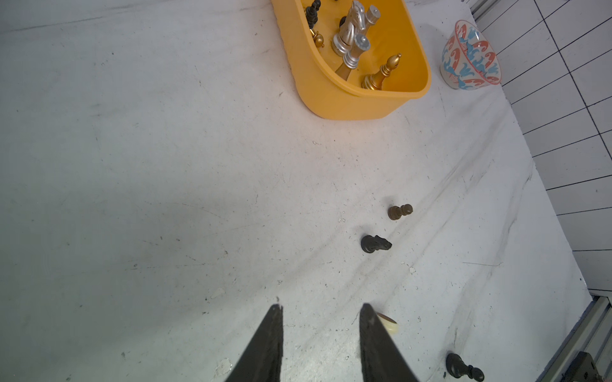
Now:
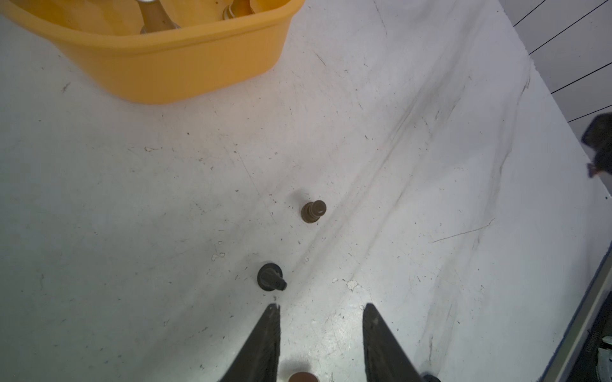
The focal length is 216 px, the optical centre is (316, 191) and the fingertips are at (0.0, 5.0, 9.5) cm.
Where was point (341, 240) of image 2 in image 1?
[408, 238]
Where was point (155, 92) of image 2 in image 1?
[331, 112]
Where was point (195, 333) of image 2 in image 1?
[325, 262]
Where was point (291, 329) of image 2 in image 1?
[375, 284]
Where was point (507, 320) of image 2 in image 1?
[506, 339]
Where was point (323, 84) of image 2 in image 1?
[407, 135]
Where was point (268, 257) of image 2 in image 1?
[367, 231]
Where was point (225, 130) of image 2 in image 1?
[353, 145]
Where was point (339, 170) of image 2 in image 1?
[411, 193]
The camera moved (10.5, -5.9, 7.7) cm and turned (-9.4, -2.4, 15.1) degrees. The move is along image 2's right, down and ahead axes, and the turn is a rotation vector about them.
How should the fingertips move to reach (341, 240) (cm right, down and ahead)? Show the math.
Match in image 1: (408, 238)
Lens distortion: small
With the camera's turn undone = (408, 238) rotated by (9.4, 2.4, -15.1) degrees = (422, 176)
Shift in x = 422 - 341 = 81 px
Pixels from centre = 422 - 316 = 106 px
Depth = (focal length · move right - pixels from centre · move ahead) / shift = (216 · 10.5 - 106 · 7.7) / 81 = (2268 - 816.2) / 81 = 1451.8 / 81 = 17.9 cm
Right of the camera ≈ 2.1 cm
Down from the camera ≈ 3.8 cm
Offset = (right, down, depth) - fingertips = (2.1, 3.8, 17.9) - (0.0, 5.0, 9.5) = (2.1, -1.2, 8.4) cm
Would closing now pinch that exact spot? no
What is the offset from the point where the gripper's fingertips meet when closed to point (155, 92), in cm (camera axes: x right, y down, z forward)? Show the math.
Match in image 1: (331, 112)
Lens distortion: small
With the camera's turn undone = (331, 112) rotated by (9.4, 2.4, -15.1) degrees = (314, 66)
Shift in x = 314 - 155 = 159 px
Pixels from centre = 314 - 316 = -2 px
Depth = (focal length · move right - pixels from centre · move ahead) / shift = (216 · 10.5 - (-2) · 7.7) / 159 = (2268 - (-15.4)) / 159 = 2283.4 / 159 = 14.4 cm
Right of the camera ≈ -10.8 cm
Down from the camera ≈ -6.2 cm
Offset = (right, down, depth) - fingertips = (-10.8, -6.2, 14.4) - (0.0, 5.0, 9.5) = (-10.8, -11.2, 4.9) cm
Would closing now pinch that exact spot? no
